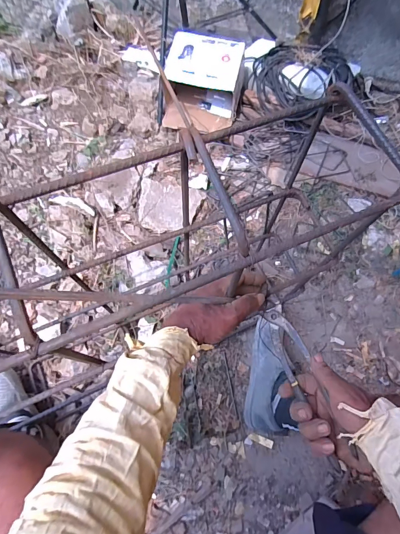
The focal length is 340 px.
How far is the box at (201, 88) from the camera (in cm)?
105.3
